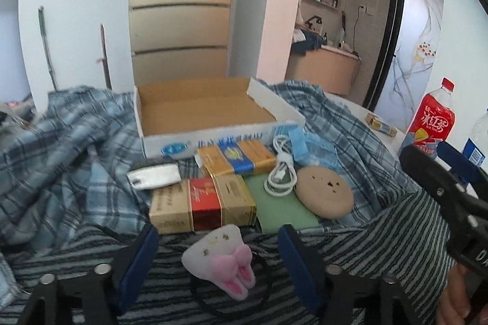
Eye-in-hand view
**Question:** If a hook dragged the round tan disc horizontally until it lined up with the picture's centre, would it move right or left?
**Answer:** left

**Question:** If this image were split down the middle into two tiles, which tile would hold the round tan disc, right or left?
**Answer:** right

